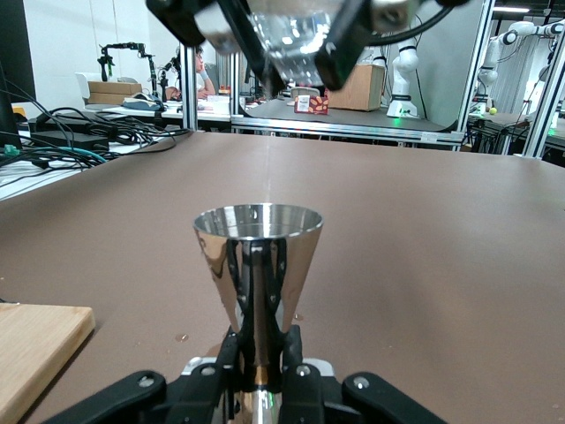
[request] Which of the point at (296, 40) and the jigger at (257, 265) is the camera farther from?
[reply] the point at (296, 40)
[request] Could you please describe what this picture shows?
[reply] A black gripper holds a shiny metal jigger above a brown work surface, with part of a wooden board at the left, a clear object in another gripper at the top, and robot arms, cables and boxes in the background.
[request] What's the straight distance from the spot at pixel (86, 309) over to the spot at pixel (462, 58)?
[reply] 209 cm
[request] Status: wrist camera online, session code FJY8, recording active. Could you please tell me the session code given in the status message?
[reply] The session code is FJY8.
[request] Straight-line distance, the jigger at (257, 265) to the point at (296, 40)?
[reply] 16 cm
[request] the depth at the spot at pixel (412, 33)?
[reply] 27 cm
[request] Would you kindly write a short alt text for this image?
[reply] A robot gripper holding a polished metal jigger over a brown table in a robotics workspace.
